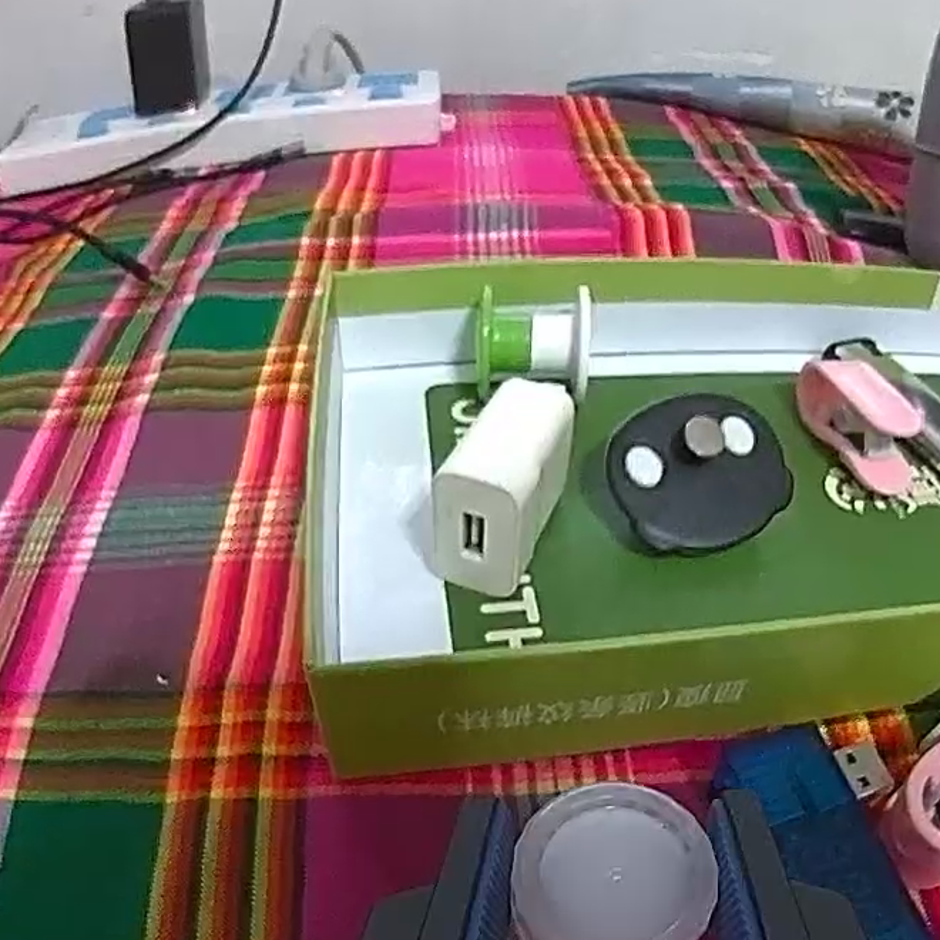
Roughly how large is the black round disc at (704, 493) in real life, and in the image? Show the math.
True size ≈ 4.1 cm
Edge pixels: (667, 399), (727, 551)
Size in the image = √((727 − 667)² + (551 − 399)²) = 163 px
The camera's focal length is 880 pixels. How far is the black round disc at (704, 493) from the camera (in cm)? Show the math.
Distance from the camera = focal length × true size / size in the image = 880 × 4.1 / 163 = 22.1 cm
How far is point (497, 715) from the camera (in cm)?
15.6
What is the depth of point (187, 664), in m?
0.18
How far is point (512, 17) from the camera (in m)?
0.54
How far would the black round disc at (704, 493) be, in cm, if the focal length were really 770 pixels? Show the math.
Distance from the camera = focal length × true size / size in the image = 770 × 4.1 / 163 = 19.4 cm
